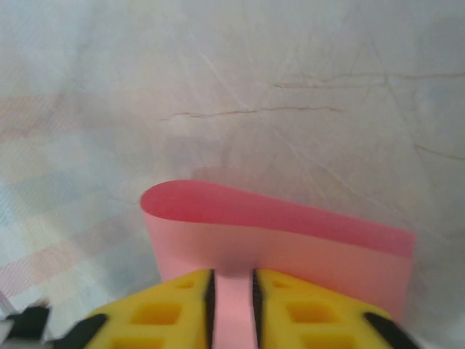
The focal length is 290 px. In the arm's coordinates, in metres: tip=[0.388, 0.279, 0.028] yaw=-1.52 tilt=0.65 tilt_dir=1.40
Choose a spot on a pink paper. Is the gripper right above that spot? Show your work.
Pink paper: pixel (233, 232)
Where the gripper would land: (249, 268)
Offset right in the picture ≈ -0.006 m
Offset up in the picture ≈ 0.012 m
Picture right, in the arm's axes = (cos(yaw), sin(yaw)) = (cos(-1.52), sin(-1.52)) = (0.051, -0.999)
Picture up, in the arm's axes = (-sin(yaw), cos(yaw)) = (0.999, 0.051)
Move = offset right × picture right + offset up × picture up = -0.006 × (0.051, -0.999) + 0.012 × (0.999, 0.051) = (0.012, 0.007) m
New position = tip + move = (0.388, 0.279) + (0.012, 0.007) = (0.400, 0.286) m
Length of the move = √(0.012² + 0.007²) = 0.014 m
Lined up (within 0.02 m)? 0.014 < 0.02, so yes
